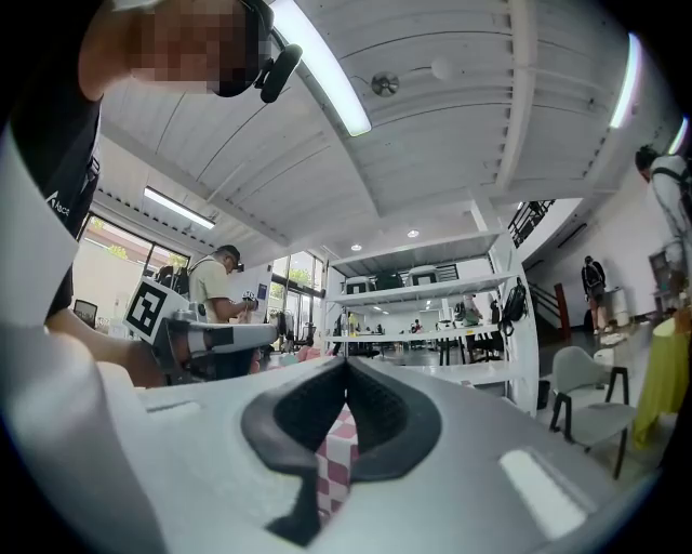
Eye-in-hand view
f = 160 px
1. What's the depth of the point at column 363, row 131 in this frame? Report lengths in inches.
roughly 44.8in
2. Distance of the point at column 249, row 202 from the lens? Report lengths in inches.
roughly 94.8in
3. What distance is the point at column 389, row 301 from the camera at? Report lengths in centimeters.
roughly 210.0cm
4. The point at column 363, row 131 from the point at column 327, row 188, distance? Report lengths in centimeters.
roughly 121.6cm
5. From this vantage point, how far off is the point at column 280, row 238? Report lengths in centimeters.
roughly 336.4cm
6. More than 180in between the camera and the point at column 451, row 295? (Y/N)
N
